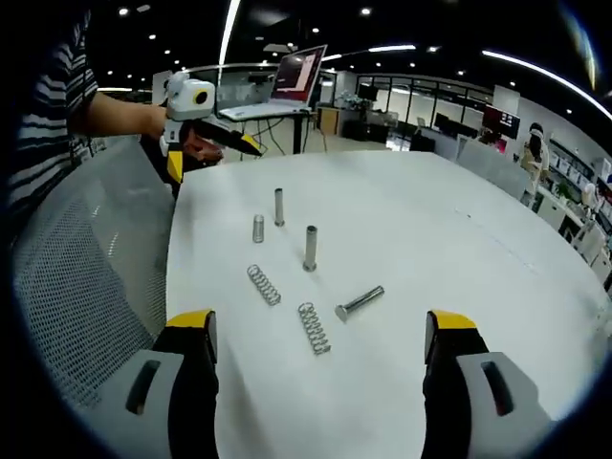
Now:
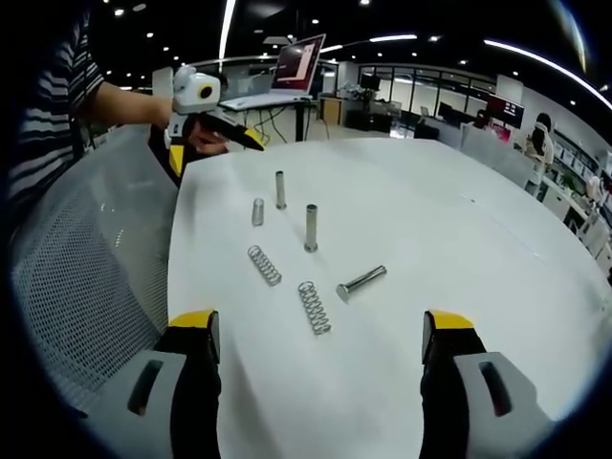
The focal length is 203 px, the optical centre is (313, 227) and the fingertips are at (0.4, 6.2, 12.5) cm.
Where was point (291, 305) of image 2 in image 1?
[290, 325]
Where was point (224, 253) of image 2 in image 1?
[223, 271]
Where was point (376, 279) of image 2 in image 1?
[374, 299]
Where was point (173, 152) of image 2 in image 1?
[172, 158]
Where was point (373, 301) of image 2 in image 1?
[371, 322]
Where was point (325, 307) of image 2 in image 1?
[324, 328]
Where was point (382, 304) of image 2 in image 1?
[380, 324]
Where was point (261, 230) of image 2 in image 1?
[261, 248]
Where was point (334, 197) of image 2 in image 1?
[332, 214]
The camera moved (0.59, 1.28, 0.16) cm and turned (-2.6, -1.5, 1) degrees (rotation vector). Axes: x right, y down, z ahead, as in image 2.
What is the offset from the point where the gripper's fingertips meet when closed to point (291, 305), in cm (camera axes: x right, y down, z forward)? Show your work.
Match in image 1: (290, 325)
Lens distortion: small
Corrected for the turn = (290, 325) rotated by (2.6, 1.5, -1) degrees = (297, 314)
Shift in y = 314 − 305 = 9 px, too small to triangulate
Estimated depth ≈ 18.2 cm
Right of the camera ≈ -2.2 cm
Down from the camera ≈ 7.4 cm
Offset = (right, down, depth) − fingertips = (-2.2, 7.4, 18.2) − (0.4, 6.2, 12.5) = (-2.6, 1.2, 5.7) cm
Between the fingers? no
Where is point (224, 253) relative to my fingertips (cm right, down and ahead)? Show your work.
Match in image 1: (223, 271)
Lens distortion: small
Corrected for the turn = (223, 271) rotated by (2.6, 1.5, -1) degrees = (231, 262)
Shift in y = 262 − 253 = 9 px, too small to triangulate
Estimated depth ≈ 23.1 cm
Right of the camera ≈ -11.0 cm
Down from the camera ≈ 3.3 cm
Offset = (right, down, depth) − fingertips = (-11.0, 3.3, 23.1) − (0.4, 6.2, 12.5) = (-11.4, -2.9, 10.6) cm
Between the fingers? no
